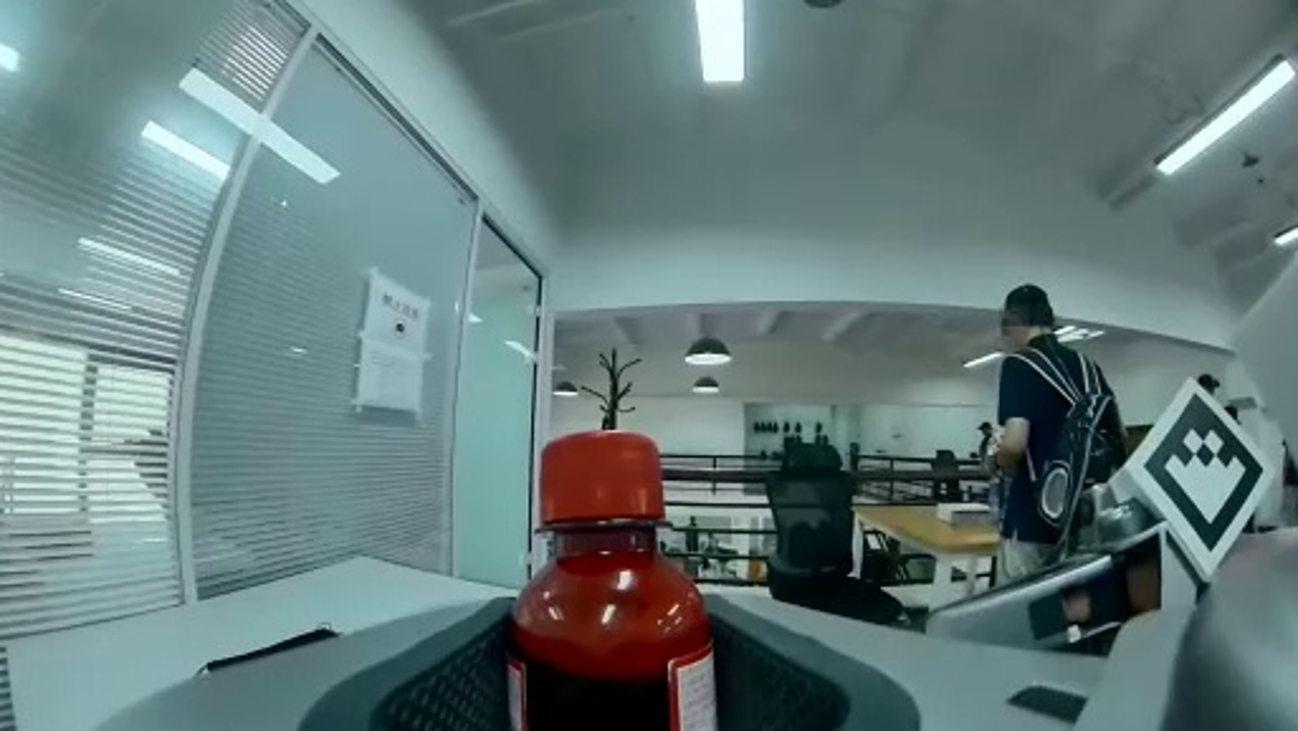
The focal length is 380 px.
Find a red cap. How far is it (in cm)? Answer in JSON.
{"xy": [593, 474], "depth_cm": 7.6}
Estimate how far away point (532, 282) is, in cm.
250.7
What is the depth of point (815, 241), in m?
2.27
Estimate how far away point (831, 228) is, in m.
2.25
